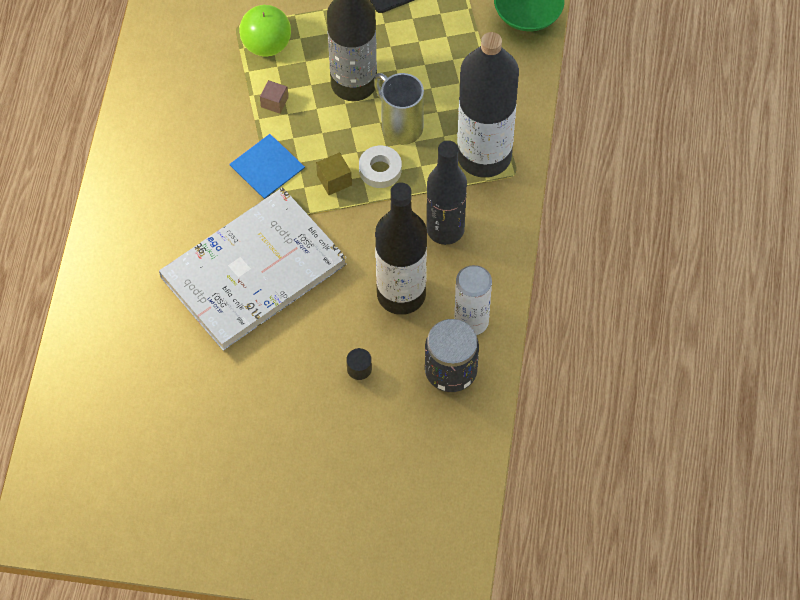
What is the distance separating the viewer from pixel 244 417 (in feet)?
10.050

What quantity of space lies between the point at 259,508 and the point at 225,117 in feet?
2.245

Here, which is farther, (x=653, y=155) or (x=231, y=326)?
(x=653, y=155)

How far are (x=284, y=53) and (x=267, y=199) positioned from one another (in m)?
0.294

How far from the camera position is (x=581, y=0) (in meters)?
4.310

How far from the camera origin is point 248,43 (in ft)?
10.904

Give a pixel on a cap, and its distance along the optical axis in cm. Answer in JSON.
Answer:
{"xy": [359, 364], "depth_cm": 306.9}

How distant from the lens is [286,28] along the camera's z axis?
10.908 feet

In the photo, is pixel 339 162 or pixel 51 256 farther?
pixel 51 256

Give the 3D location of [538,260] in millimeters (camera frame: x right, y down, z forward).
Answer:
(271, -77, 4014)

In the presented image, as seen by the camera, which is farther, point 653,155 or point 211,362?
point 653,155

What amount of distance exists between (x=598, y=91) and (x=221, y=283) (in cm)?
132.1

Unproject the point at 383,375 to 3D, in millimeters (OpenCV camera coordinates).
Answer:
(-25, 114, 3095)

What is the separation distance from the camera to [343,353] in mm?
3113

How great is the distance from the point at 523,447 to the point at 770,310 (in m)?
0.564

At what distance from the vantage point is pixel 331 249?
10.403 ft

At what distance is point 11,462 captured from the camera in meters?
3.030

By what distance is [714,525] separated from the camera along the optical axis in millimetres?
3751
